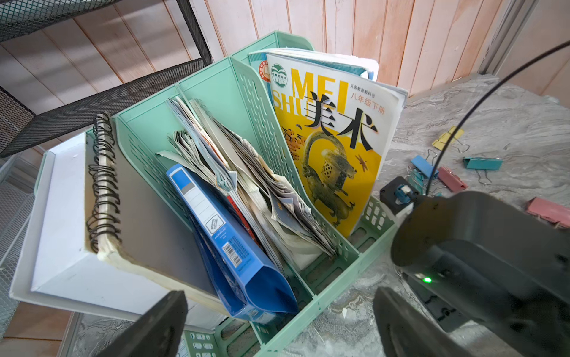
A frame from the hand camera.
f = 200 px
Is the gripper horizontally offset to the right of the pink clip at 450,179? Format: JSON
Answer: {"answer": false}
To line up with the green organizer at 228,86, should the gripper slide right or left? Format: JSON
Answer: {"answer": "left"}
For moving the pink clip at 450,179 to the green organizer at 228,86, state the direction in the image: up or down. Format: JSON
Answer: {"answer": "up"}
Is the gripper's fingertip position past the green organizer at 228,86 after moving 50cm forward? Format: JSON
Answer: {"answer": true}
